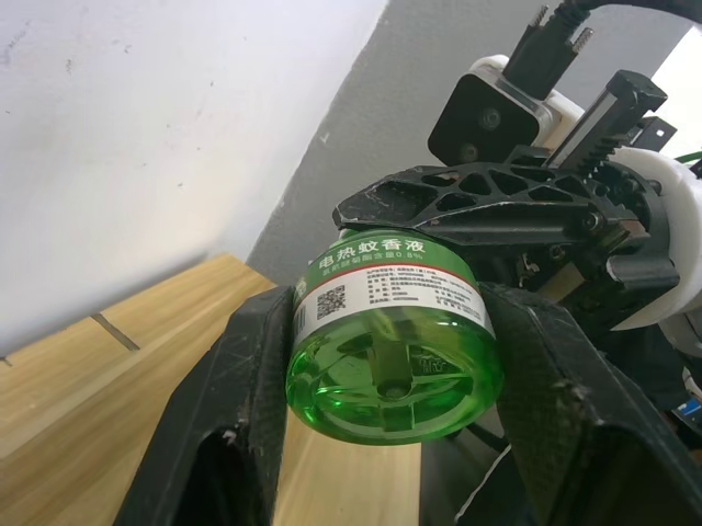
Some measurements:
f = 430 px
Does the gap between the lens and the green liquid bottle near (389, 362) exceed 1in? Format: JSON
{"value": true}
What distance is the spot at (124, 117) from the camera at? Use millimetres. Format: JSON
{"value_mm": 270}
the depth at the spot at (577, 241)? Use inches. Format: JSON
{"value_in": 4.8}
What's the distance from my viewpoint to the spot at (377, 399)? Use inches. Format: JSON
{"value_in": 3.4}
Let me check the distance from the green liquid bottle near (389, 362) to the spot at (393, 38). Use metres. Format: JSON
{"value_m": 0.617}
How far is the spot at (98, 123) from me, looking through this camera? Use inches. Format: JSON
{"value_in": 10.0}
